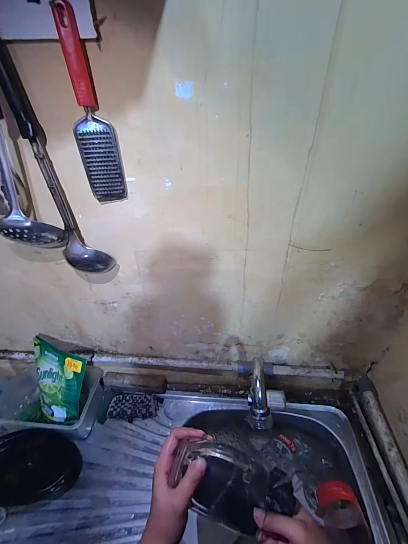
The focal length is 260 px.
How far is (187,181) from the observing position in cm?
42.0

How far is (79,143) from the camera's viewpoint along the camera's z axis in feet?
1.242

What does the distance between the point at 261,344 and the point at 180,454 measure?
0.354 m

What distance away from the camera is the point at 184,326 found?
24.94 inches

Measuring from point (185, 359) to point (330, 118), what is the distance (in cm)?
59.2

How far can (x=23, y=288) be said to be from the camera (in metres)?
0.596

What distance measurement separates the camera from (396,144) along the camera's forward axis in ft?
1.188

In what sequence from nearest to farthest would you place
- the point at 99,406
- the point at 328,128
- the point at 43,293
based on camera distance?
the point at 328,128 → the point at 43,293 → the point at 99,406

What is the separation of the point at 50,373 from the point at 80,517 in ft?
1.007

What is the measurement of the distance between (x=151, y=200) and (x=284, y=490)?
0.448 metres

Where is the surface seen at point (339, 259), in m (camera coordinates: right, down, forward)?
(0.250, -0.022, 0.484)

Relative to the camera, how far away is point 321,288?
52.7cm

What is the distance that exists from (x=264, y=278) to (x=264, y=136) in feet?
0.850

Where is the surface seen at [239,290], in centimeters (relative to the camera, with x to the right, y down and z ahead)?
(7.3, 3.9, 54.8)

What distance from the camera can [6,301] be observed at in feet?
2.068

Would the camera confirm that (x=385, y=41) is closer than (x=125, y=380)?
Yes

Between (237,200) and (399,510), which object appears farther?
(399,510)

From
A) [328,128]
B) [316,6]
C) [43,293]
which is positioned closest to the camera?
[316,6]

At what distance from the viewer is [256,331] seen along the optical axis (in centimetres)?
62.3

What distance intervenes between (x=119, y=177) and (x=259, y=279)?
31.5 centimetres

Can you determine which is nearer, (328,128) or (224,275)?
(328,128)

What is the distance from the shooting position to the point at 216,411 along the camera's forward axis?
744mm

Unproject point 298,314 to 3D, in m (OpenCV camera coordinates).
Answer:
(0.209, 0.093, 0.578)
